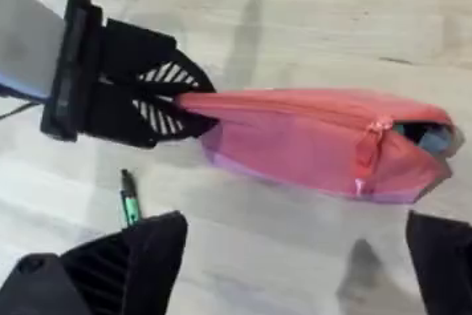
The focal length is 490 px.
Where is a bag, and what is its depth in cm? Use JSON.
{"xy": [313, 141], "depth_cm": 36.8}
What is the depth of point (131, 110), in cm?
36.7
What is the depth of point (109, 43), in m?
0.359
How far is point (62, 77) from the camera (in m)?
0.336
